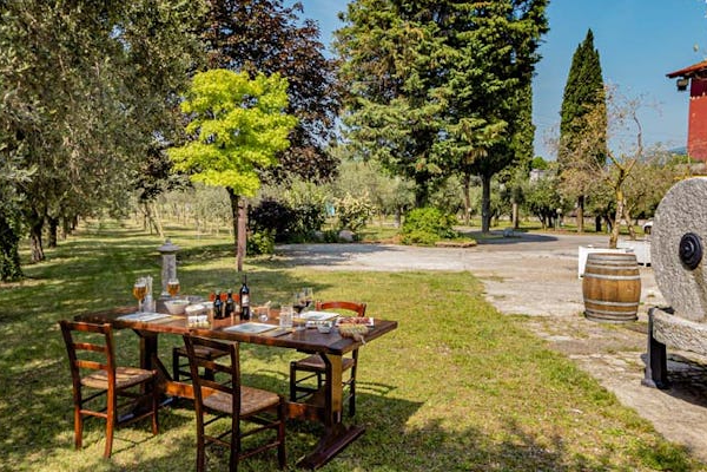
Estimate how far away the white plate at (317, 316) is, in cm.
478.5
